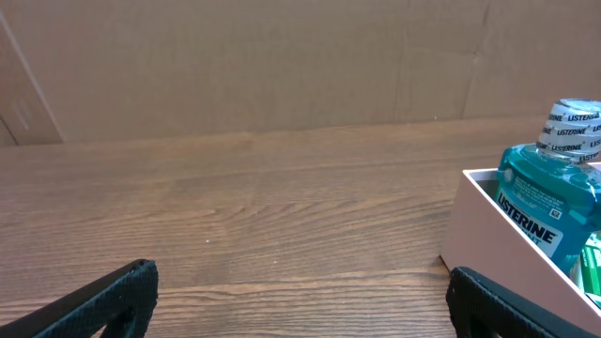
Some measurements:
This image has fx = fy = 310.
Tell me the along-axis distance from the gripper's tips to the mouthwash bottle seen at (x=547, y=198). 10.3 centimetres.
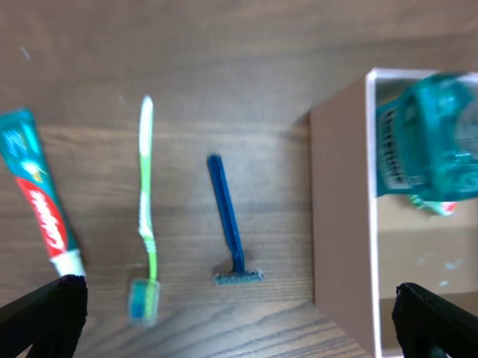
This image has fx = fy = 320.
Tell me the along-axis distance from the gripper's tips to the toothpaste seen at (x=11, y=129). 17.5 centimetres.
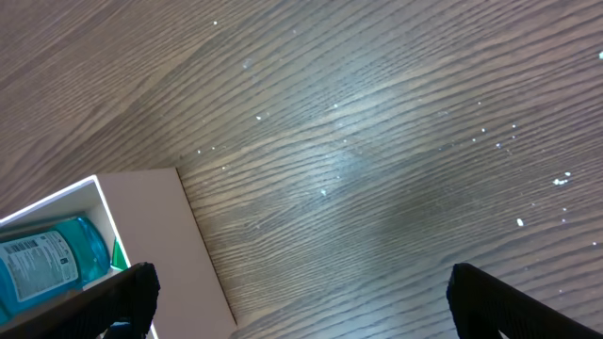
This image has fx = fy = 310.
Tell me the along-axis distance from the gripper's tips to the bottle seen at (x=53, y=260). 16.4 centimetres.
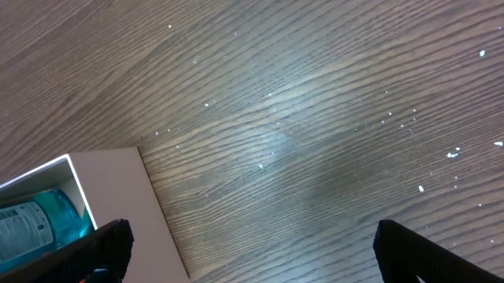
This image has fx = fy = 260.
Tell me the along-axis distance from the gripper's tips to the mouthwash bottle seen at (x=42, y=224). 16.6 centimetres.
